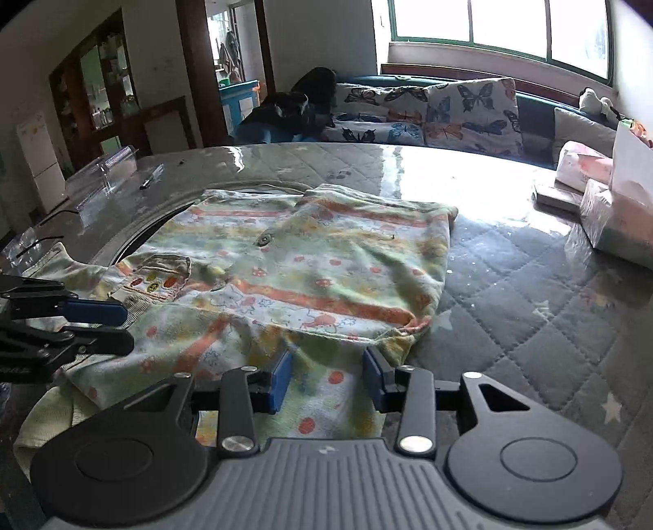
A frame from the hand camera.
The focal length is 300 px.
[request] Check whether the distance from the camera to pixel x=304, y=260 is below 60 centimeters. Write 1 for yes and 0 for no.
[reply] 1
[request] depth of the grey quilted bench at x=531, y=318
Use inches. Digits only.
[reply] 7.3
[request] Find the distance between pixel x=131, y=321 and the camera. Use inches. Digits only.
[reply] 7.8
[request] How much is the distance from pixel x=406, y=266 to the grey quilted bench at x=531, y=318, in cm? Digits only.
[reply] 10.5
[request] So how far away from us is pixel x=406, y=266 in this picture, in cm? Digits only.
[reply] 22.5
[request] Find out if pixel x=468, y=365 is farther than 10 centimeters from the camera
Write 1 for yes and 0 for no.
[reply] 1
